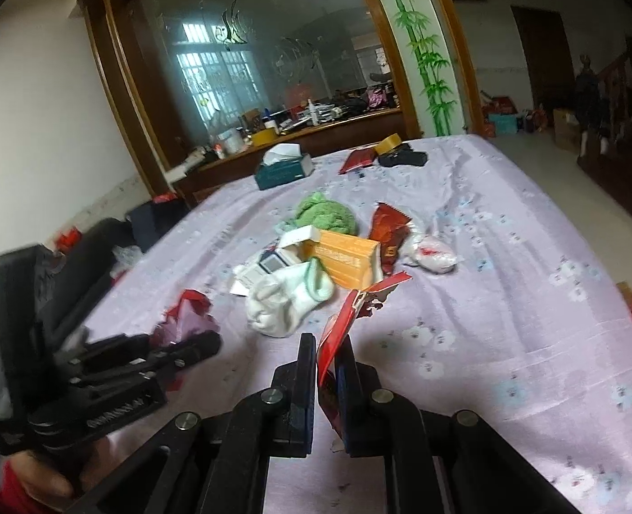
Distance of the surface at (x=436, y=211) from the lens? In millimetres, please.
363 millimetres
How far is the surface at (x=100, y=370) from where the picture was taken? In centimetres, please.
14.5 centimetres
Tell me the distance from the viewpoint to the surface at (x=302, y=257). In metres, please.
0.313 metres
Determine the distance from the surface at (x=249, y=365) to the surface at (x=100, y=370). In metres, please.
0.138 metres
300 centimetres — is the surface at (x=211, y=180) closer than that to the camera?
yep
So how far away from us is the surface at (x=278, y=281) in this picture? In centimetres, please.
27.1 centimetres
